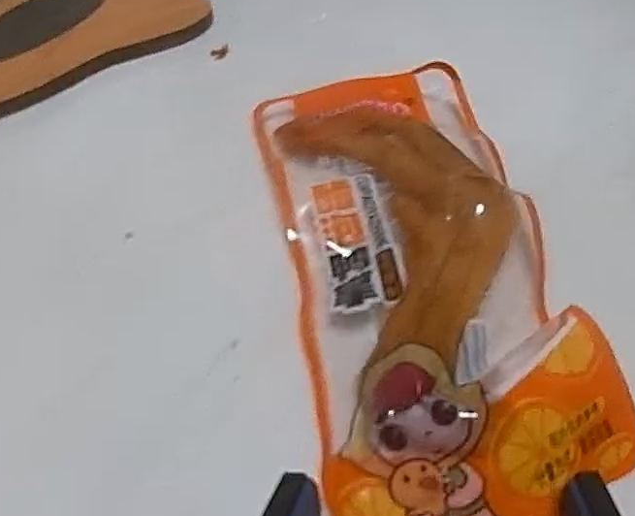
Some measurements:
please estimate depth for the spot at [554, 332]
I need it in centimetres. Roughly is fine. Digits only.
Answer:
13
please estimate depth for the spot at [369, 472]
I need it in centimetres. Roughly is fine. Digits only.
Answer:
12
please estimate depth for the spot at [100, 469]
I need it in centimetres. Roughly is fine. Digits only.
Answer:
14
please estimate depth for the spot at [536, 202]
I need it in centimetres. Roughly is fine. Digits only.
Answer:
19
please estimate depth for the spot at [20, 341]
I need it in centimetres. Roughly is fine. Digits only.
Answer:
17
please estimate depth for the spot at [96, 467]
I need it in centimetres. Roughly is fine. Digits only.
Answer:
14
